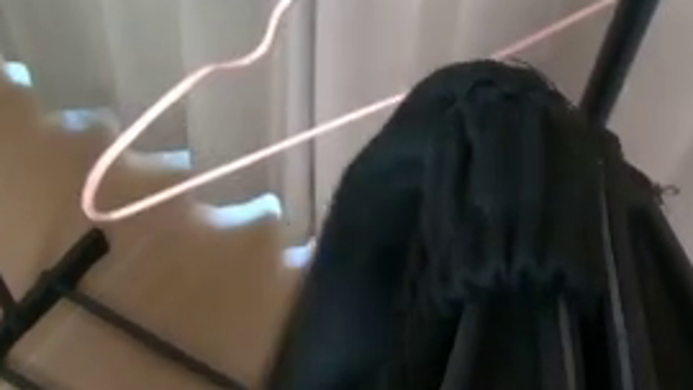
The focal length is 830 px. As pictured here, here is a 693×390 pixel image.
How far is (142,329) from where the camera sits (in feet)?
4.807

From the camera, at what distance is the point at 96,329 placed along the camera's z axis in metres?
1.482

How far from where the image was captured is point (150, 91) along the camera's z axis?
1.510m

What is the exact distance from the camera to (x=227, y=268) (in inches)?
61.38

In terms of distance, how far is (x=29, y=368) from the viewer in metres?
1.439

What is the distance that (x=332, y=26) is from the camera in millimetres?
1103

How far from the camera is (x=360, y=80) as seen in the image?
1.179m

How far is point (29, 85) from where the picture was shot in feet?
5.864

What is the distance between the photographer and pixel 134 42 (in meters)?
1.425
